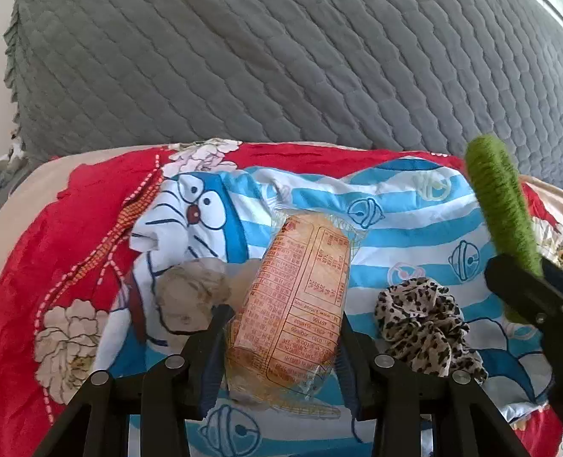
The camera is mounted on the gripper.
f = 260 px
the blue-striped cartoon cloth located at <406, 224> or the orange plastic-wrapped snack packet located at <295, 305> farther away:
the blue-striped cartoon cloth
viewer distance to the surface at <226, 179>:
9.6 in
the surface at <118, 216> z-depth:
9.8 in
